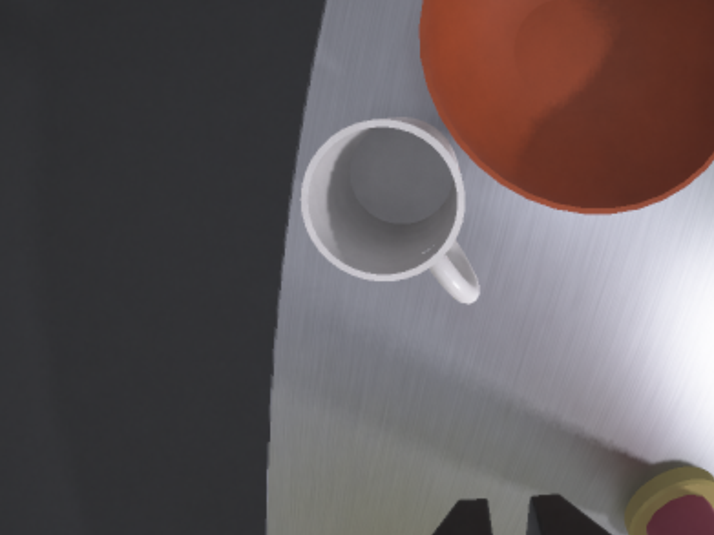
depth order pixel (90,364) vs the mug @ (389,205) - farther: pixel (90,364)
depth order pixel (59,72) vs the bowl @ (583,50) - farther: pixel (59,72)
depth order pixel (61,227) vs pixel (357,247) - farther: pixel (61,227)
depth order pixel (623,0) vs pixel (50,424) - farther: pixel (50,424)
